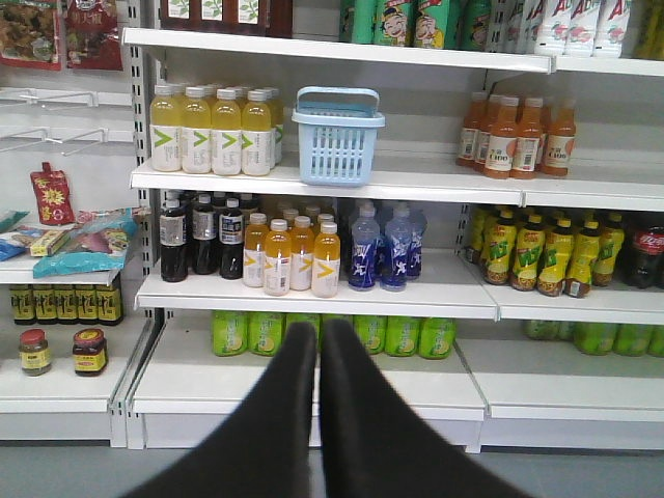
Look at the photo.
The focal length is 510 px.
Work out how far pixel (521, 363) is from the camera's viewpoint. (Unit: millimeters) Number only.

1476

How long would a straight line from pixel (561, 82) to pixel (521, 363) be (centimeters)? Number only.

79.8

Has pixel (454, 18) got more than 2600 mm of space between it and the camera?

no

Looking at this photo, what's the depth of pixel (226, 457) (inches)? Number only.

2.6

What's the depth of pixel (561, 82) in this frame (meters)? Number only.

1.439

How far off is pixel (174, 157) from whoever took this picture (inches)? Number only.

44.1

